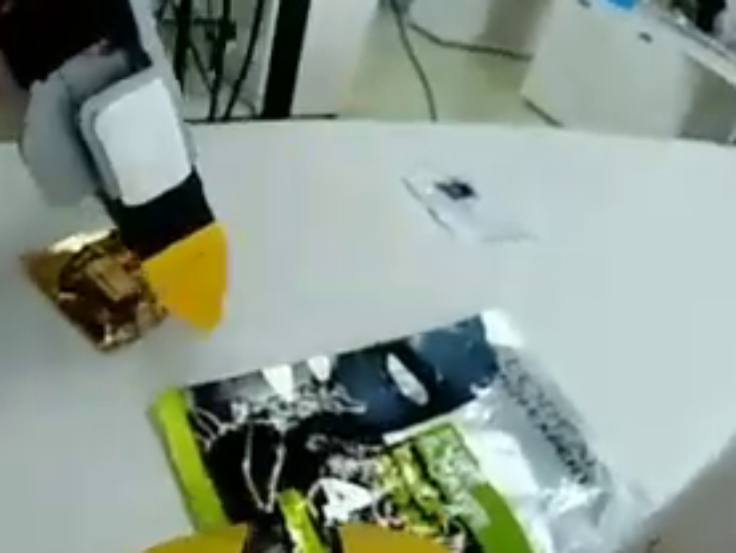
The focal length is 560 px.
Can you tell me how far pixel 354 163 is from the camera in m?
0.342

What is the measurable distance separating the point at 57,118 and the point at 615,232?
1.155 feet

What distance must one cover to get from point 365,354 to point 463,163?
0.689 feet

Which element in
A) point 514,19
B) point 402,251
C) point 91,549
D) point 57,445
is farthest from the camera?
point 514,19

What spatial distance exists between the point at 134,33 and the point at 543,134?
0.426 m

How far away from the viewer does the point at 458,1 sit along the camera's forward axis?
3.214 meters

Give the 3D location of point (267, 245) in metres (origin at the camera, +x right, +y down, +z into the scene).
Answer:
(-0.047, -0.014, 0.258)

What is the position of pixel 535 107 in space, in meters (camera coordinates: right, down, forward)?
(0.927, -0.909, 2.874)

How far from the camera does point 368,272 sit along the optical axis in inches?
10.31

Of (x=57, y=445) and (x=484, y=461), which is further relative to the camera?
(x=484, y=461)

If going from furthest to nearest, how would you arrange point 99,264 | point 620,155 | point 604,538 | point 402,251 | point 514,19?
point 514,19
point 620,155
point 402,251
point 99,264
point 604,538

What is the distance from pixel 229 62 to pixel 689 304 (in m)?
1.891

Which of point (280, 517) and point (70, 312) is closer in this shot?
point (280, 517)

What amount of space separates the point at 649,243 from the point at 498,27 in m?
3.454

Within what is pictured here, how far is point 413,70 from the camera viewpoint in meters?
2.808

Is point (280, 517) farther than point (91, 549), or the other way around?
point (280, 517)

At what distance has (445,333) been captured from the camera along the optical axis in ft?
0.788

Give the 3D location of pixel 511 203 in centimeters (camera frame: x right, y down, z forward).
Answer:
(9.4, -4.7, 35.7)

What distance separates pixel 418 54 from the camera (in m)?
3.054

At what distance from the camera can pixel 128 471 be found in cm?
15.5

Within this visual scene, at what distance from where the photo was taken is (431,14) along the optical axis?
3.327 m

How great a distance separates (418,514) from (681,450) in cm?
14.4

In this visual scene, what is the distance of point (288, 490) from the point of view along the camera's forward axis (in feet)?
0.541
